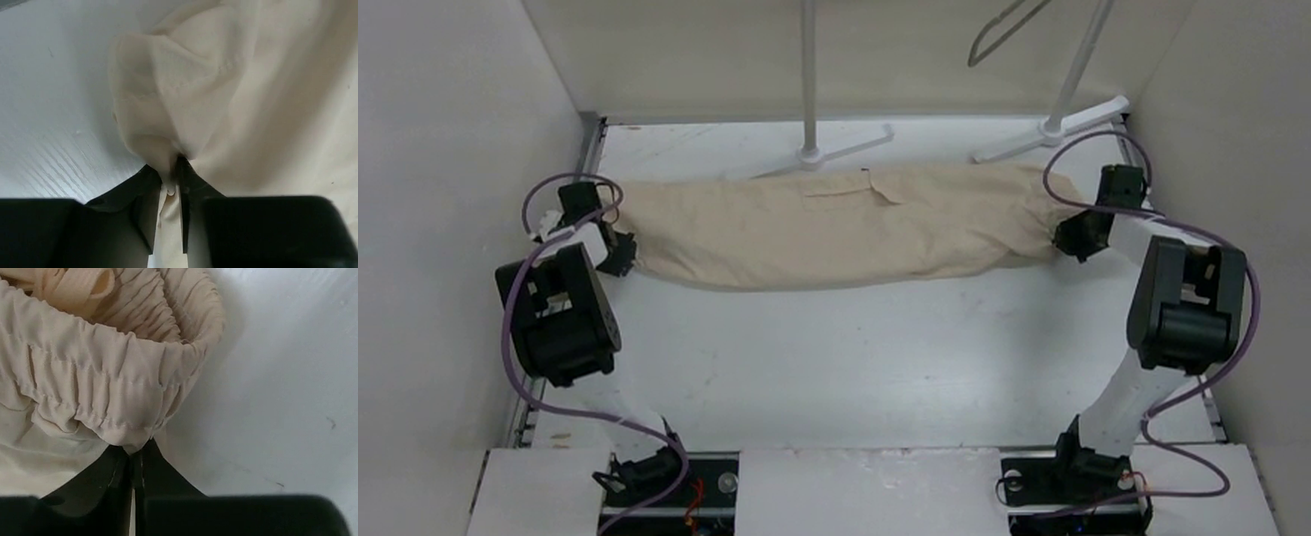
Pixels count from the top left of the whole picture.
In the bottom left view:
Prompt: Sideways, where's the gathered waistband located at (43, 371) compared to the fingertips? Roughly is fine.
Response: left 3cm

